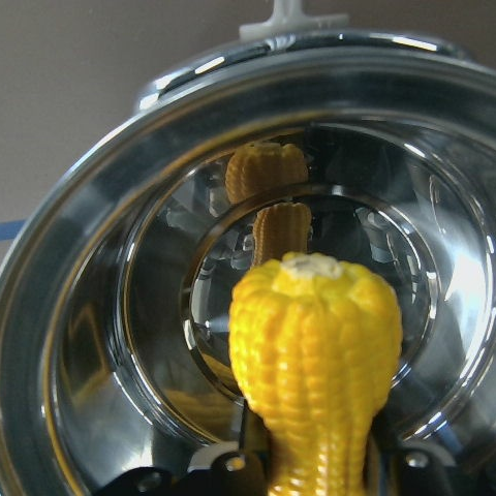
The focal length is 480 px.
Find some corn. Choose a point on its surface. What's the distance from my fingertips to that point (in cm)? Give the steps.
Where the fingertips would meet: pixel (310, 421), depth ≈ 16.0 cm
Corn: pixel (315, 320), depth ≈ 12.3 cm
Forward = object depth - fingertip depth = 12.3 - 16.0 = -3.7 cm
Right of the fingertips ≈ -0.1 cm
Down from the fingertips ≈ -3.9 cm
Total distance = √(forward² + right² + down²) = √((-3.7)² + (-0.1)² + (-3.9)²) = 5.4 cm
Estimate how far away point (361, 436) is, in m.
0.128
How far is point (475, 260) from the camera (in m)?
0.229
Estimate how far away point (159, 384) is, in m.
0.243
